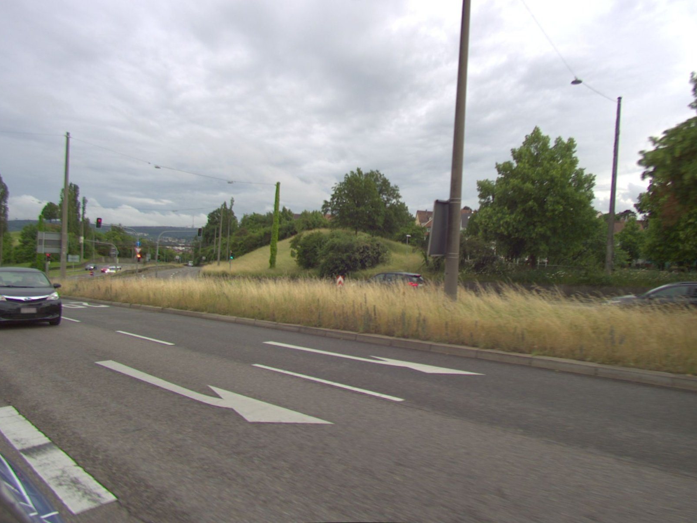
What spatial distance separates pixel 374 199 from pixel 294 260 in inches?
603

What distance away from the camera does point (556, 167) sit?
89.7 feet

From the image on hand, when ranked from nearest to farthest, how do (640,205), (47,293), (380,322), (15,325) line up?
(380,322) → (15,325) → (47,293) → (640,205)

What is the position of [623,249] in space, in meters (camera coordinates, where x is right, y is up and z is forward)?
(21.36, 0.96, 33.25)

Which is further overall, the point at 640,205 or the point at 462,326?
the point at 640,205

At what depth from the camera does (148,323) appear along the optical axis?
12571 mm

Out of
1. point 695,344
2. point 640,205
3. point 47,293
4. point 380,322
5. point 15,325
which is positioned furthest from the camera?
point 640,205

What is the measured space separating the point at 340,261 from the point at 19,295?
1174 inches

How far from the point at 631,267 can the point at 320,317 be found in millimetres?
24031

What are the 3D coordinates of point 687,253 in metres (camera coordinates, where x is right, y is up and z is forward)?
(19.63, 0.44, 24.71)

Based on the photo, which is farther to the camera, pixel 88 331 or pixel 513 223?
pixel 513 223

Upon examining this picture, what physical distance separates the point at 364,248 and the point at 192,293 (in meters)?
26.6

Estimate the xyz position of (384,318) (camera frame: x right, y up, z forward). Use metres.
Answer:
(0.85, -1.30, 10.24)

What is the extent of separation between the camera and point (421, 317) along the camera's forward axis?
33.8ft

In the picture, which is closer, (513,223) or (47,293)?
(47,293)

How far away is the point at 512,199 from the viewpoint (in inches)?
1221

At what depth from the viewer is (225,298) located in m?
15.6

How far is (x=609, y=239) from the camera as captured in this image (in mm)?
27723

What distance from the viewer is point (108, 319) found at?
13672mm

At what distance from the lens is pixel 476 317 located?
9.50 meters

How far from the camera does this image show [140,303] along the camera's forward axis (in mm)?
18271

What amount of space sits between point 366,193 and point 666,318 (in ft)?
179

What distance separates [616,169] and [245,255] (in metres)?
60.6
